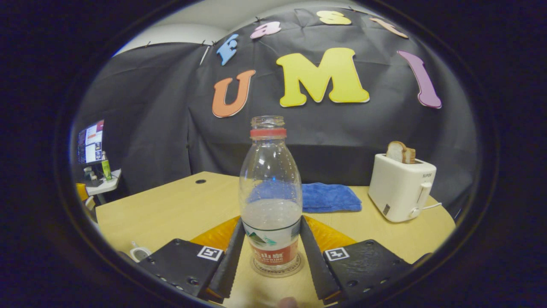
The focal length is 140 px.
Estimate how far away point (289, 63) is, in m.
0.488
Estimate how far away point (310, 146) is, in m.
0.506
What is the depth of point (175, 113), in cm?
82.8
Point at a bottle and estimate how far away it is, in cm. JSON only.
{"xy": [270, 183], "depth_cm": 9.8}
